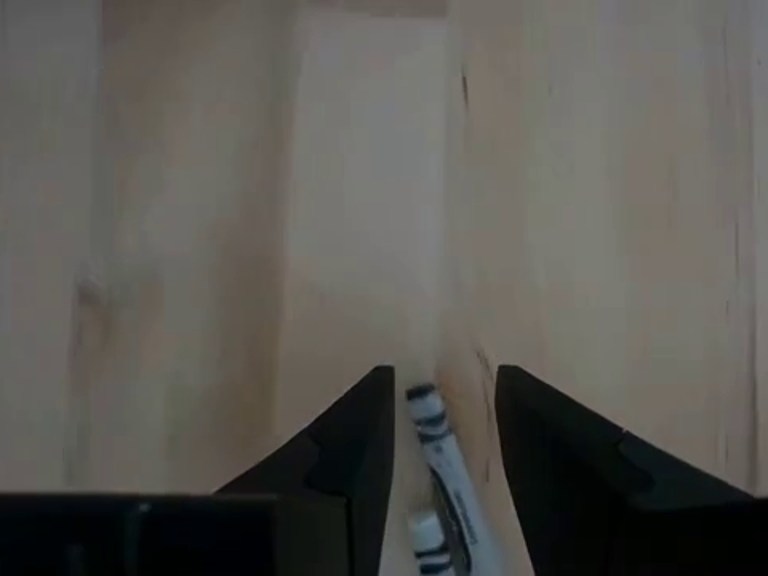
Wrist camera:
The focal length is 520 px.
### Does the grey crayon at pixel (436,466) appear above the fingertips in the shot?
no

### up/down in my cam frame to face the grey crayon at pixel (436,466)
down

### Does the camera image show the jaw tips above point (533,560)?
yes

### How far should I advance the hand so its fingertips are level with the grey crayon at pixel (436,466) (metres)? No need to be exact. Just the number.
0.01

